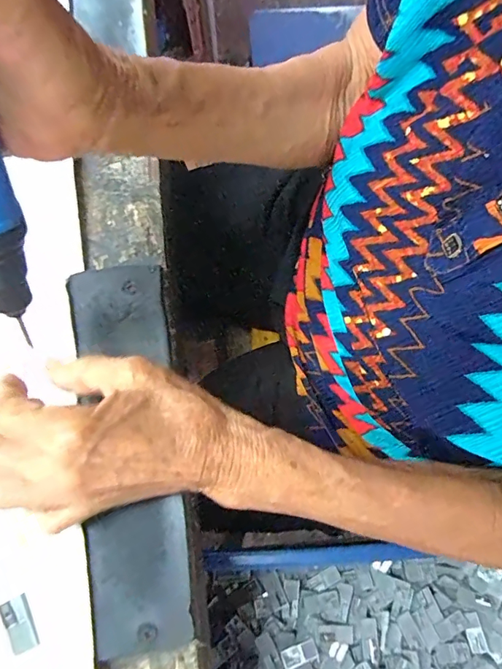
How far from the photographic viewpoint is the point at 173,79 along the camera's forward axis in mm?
204

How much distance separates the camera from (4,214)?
0.602 ft

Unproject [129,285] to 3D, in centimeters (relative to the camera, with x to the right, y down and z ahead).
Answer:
(-7.5, -3.0, 28.7)

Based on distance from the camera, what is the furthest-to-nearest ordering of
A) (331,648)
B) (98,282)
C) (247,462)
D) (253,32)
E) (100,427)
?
(253,32) → (331,648) → (98,282) → (247,462) → (100,427)

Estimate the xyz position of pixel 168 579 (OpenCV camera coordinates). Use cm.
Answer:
(-4.3, 12.8, 23.2)

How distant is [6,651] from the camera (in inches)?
9.29

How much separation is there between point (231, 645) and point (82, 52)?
0.401 meters

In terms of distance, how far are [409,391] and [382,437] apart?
0.242ft

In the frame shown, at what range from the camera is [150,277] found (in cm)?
28.7

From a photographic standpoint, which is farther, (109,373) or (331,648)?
(331,648)

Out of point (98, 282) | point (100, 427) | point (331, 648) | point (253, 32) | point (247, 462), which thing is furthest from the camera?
point (253, 32)

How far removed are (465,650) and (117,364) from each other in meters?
0.364

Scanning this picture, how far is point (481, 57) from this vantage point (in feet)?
0.643

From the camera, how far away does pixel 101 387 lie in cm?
21.7

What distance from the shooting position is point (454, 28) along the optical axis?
0.696 ft

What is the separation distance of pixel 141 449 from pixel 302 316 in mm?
190

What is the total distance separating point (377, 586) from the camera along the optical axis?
360 mm

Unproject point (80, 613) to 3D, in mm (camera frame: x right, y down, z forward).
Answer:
(-87, 144, 232)

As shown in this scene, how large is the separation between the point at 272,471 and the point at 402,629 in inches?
9.69

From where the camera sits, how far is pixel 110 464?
0.191 meters

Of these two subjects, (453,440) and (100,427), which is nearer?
(100,427)

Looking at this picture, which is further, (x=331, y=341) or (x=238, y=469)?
(x=331, y=341)

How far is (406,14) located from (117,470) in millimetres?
247
